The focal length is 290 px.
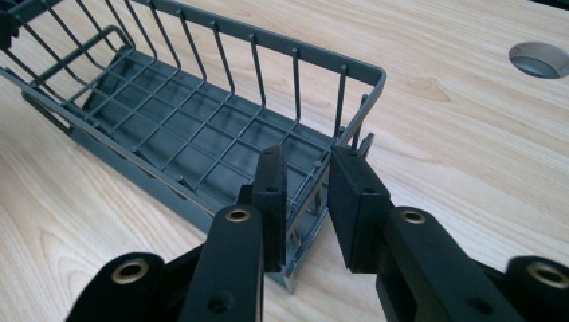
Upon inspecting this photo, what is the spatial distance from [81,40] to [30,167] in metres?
0.175

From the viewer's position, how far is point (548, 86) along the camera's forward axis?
9.52 inches

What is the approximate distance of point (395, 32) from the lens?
296mm

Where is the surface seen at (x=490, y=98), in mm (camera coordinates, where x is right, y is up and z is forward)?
(172, 52, 241)

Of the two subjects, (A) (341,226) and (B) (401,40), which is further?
(B) (401,40)

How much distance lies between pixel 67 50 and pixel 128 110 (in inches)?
7.03

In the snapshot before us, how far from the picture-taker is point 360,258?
0.263 ft

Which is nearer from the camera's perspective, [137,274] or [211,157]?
[137,274]

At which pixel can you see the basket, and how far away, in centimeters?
(167, 113), 24.1 centimeters

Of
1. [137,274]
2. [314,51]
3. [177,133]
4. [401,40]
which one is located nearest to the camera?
[137,274]

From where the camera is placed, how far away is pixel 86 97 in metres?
0.276

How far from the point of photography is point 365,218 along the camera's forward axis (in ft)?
0.247

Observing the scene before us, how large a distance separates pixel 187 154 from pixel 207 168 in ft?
0.064

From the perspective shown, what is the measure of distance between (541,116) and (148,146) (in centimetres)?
30.9

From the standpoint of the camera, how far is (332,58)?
15.5 centimetres

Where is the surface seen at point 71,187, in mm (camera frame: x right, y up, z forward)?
(-174, -22, 237)

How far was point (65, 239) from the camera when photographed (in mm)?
214

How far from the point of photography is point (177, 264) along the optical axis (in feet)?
0.213
